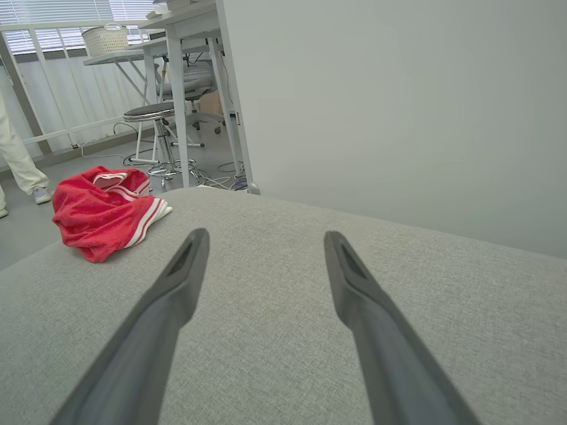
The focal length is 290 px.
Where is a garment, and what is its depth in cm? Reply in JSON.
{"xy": [106, 207], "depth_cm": 41.1}
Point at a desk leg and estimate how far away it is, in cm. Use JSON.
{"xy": [174, 42], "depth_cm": 106.7}
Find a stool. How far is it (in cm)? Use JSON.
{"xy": [153, 113], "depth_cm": 136.9}
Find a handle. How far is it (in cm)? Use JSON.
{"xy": [413, 394], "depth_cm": 5.7}
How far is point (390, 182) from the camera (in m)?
0.591
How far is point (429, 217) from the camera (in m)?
0.565
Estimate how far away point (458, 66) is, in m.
0.432
